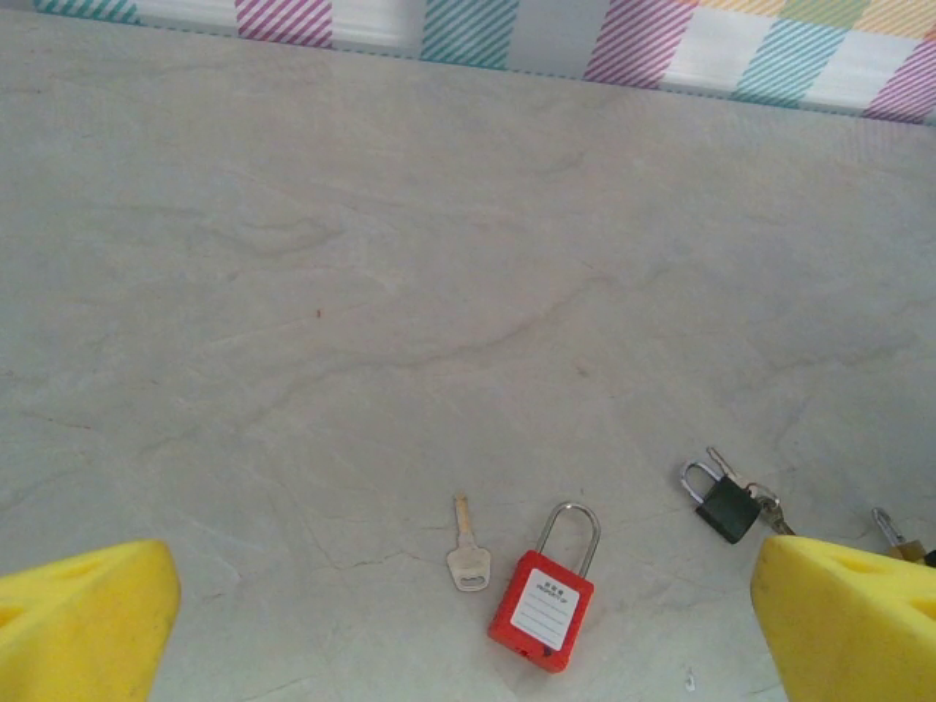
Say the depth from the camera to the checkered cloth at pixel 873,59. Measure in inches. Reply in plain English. The camera is 24.4 in from the checkered cloth at pixel 873,59.
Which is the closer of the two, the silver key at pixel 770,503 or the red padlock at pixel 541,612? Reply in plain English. The red padlock, by the look of it.
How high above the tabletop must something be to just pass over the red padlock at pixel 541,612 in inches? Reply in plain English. It reaches 0.8 in.
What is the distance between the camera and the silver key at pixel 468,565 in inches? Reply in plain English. The depth is 12.1 in.
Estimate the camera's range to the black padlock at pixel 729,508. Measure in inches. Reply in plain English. Looks like 13.4 in.
